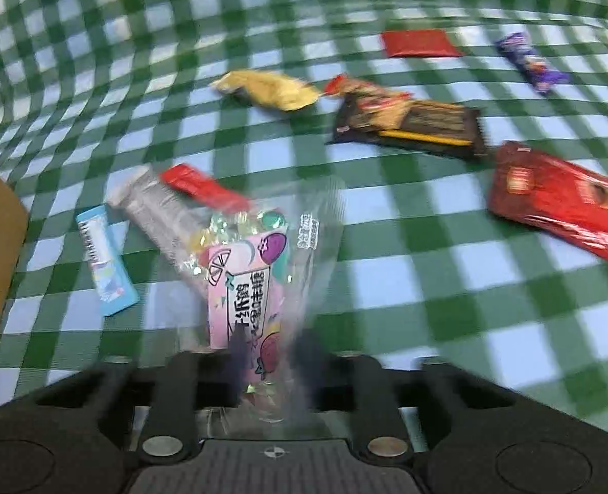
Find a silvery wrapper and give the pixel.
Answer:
(157, 210)

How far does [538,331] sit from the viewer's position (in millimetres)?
151

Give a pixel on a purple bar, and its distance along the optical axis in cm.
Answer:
(530, 62), 29.6 cm

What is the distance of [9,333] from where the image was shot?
0.187 m

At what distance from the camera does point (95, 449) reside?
0.050 meters

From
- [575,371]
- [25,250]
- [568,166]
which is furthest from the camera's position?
[25,250]

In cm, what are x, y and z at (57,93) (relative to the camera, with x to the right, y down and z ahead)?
(-32.9, -21.0, 40.8)

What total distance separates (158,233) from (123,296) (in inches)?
1.85

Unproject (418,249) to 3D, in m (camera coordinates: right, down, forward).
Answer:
(0.060, 0.001, 0.193)

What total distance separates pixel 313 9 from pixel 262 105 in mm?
190

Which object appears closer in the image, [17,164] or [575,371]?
[575,371]

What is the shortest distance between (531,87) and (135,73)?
16.84 inches

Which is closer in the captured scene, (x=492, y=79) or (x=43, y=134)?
(x=492, y=79)

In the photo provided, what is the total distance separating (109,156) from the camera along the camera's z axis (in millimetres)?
291

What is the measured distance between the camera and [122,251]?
0.717ft

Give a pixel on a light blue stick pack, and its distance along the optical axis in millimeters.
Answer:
[106,256], 216 millimeters

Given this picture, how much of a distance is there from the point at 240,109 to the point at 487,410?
0.293m

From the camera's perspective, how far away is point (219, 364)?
9.4 cm

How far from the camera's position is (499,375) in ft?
0.467

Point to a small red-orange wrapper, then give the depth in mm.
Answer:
(344, 83), 300 mm

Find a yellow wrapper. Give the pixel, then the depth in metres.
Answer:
(267, 90), 0.283 metres

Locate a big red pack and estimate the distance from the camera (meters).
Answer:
(561, 203), 0.193 meters

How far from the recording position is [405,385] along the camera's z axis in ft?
0.277
